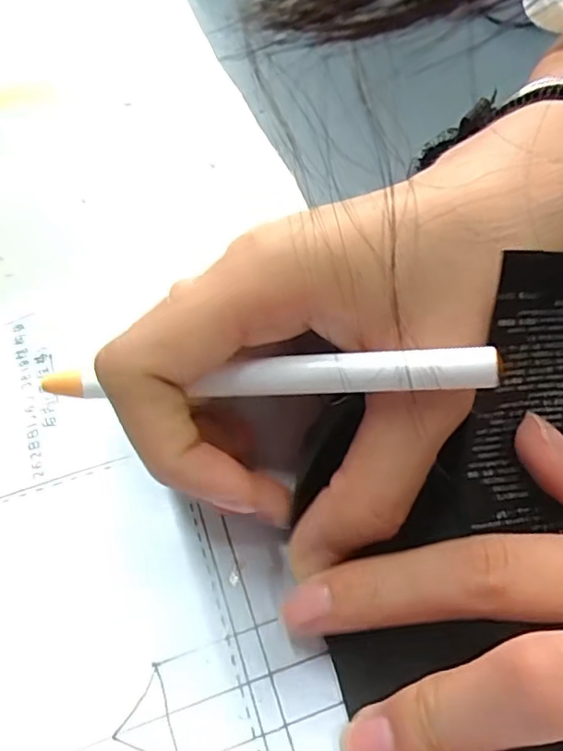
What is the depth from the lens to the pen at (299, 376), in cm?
13.9
